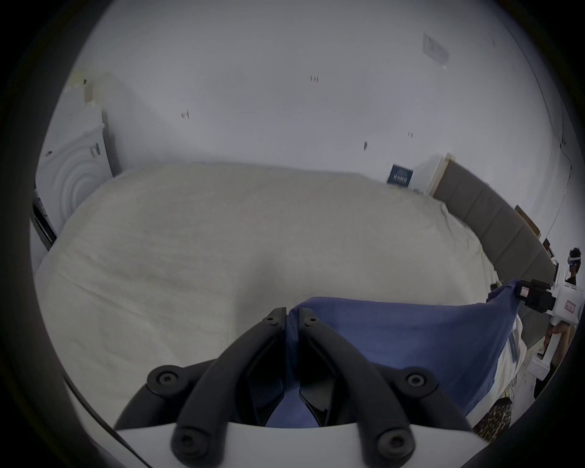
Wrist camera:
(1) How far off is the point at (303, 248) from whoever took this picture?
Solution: 41.8 cm
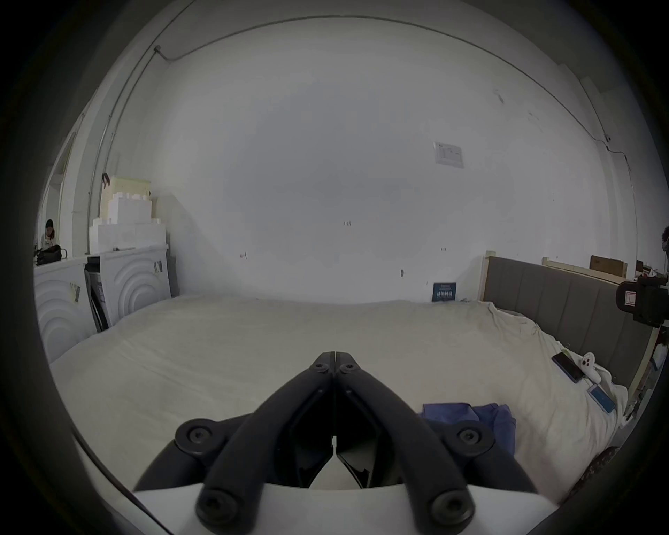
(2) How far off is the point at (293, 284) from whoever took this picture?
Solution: 117.5 cm
